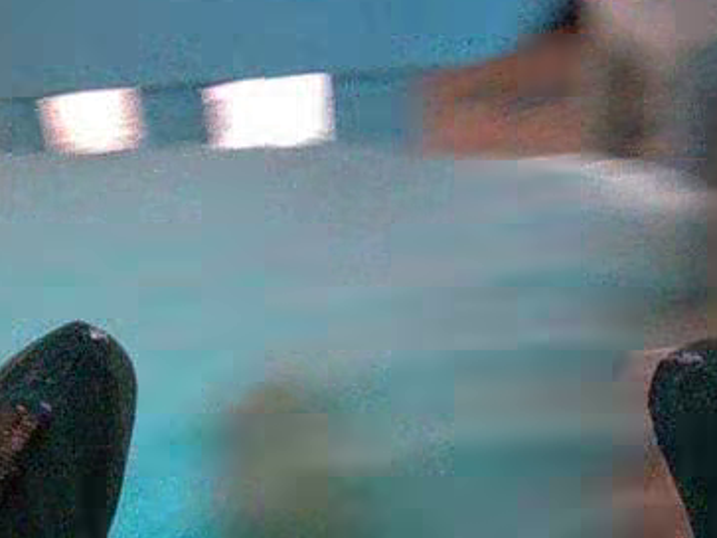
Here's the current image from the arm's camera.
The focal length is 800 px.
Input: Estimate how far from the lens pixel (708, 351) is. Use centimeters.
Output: 9.8 cm
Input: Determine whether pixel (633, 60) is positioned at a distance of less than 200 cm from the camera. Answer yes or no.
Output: yes
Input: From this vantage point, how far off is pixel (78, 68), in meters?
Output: 0.356 m
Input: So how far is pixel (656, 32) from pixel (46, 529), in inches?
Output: 36.2 in
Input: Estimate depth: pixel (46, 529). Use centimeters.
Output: 7.3 cm
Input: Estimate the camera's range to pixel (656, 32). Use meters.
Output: 0.881 m
